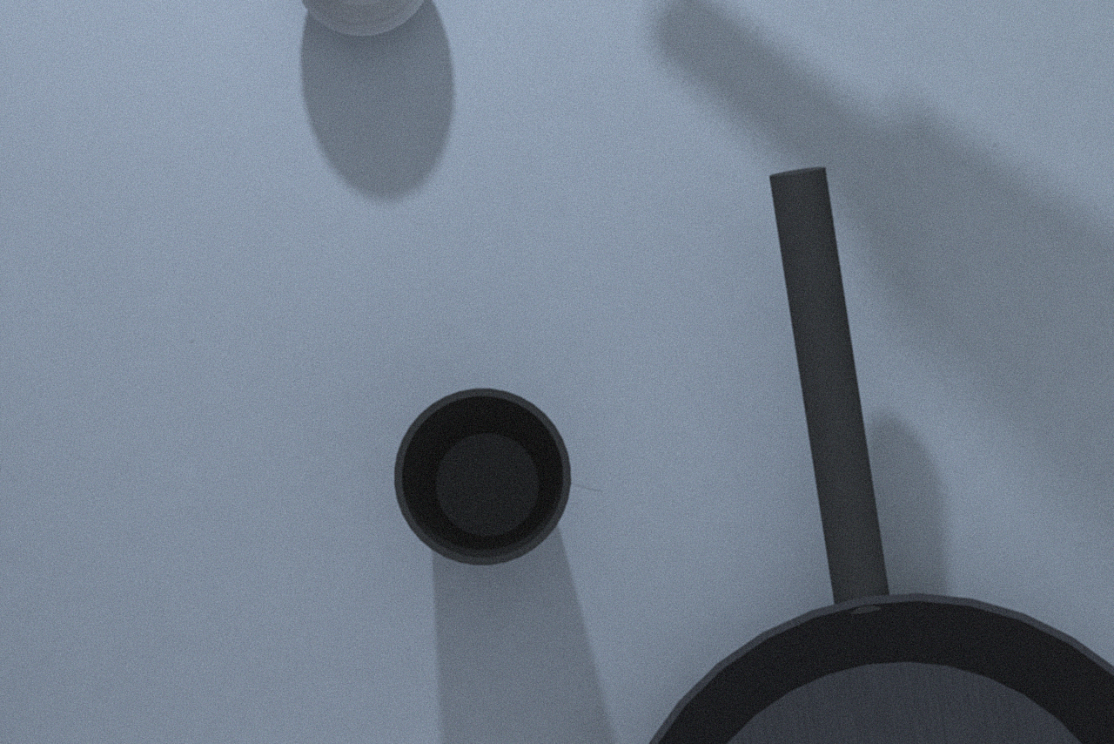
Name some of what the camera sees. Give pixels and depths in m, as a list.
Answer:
- cup (482, 476): 1.429 m

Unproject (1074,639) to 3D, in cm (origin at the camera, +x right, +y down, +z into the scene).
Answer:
(20.0, 10.3, 138.3)

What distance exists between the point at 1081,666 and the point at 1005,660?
34 mm

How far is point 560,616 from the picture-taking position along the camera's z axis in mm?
1429

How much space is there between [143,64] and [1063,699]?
44.7cm

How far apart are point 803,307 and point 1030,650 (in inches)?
6.41

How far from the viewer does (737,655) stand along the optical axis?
4.538 ft

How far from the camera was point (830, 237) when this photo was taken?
1373 millimetres

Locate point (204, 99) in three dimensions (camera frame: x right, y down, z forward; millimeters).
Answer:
(-142, -110, 1444)

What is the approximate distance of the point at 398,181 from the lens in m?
1.44

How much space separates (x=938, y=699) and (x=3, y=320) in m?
0.40

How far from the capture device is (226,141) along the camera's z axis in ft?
4.74

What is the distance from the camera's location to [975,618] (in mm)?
1390

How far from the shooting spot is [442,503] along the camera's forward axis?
142.9cm

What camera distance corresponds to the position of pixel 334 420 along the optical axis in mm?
1435
